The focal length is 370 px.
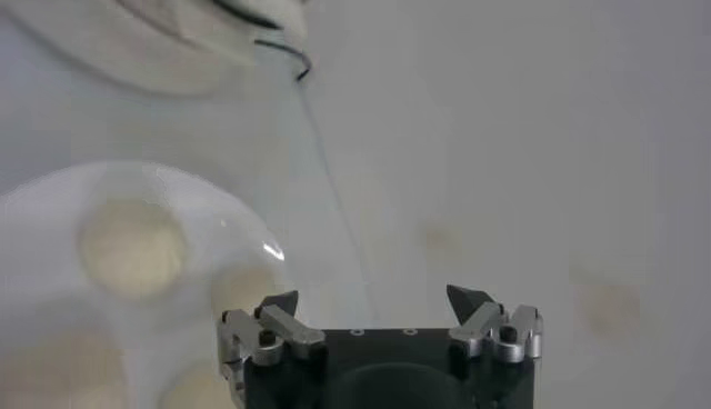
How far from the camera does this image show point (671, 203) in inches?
17.42

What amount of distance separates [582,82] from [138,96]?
548mm

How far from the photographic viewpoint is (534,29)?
1.654ft

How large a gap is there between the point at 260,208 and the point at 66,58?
10.00 inches

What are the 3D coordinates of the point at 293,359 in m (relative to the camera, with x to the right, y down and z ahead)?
(-0.026, 0.061, 0.149)

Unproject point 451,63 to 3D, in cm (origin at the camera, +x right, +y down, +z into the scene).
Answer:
(14.1, -22.3, 55.3)

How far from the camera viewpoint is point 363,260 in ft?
2.04

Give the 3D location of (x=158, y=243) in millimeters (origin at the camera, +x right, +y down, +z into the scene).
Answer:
(-188, 31, 341)

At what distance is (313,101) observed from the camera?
65.6 centimetres

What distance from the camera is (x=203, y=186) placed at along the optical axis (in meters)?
0.39

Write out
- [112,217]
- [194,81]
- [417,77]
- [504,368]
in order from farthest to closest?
1. [417,77]
2. [194,81]
3. [112,217]
4. [504,368]

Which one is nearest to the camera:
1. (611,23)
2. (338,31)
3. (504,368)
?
(504,368)

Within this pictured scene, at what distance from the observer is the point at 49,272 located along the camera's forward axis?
10.33 inches

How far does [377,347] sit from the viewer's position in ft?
0.51

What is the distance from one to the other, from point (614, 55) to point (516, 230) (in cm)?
25.6

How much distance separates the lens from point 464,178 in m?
0.55

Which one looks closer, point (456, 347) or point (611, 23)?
point (456, 347)

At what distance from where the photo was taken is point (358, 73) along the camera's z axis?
24.34 inches

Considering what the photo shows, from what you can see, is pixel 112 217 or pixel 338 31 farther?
pixel 338 31

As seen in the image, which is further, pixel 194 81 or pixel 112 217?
pixel 194 81

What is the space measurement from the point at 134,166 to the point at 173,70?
12.0 centimetres

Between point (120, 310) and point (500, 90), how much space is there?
0.53 meters

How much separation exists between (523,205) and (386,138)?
234 millimetres
